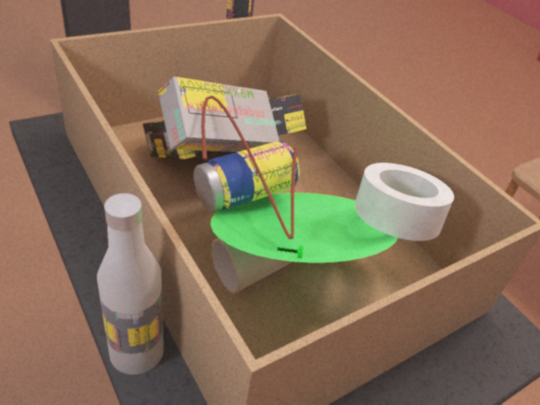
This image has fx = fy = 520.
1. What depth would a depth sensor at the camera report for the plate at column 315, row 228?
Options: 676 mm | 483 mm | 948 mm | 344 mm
676 mm
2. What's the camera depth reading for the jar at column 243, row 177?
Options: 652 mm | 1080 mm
652 mm
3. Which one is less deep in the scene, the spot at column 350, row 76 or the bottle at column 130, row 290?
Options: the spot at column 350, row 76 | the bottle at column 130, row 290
the bottle at column 130, row 290
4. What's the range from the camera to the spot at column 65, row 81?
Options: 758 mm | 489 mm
758 mm
